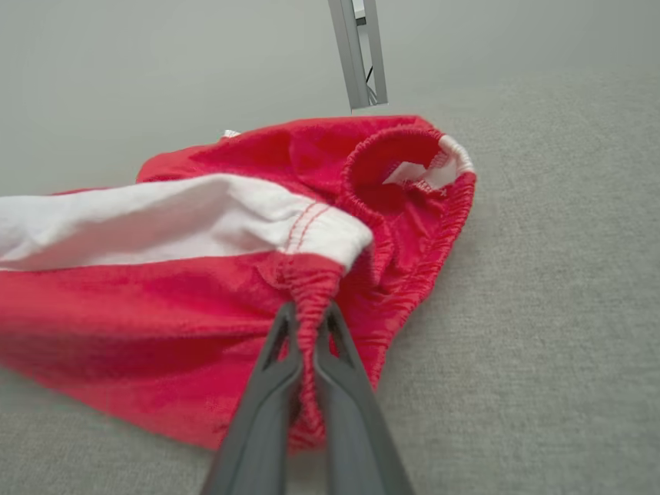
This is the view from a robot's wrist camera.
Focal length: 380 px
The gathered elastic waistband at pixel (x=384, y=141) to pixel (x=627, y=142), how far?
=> about 16.1cm
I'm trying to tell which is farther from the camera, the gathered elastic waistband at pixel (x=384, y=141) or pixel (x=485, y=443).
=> the gathered elastic waistband at pixel (x=384, y=141)
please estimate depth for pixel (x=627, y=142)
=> about 23.8cm
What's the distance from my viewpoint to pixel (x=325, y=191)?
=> about 22.2cm
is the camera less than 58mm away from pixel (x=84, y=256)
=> no
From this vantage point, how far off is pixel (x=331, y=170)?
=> about 22.6cm
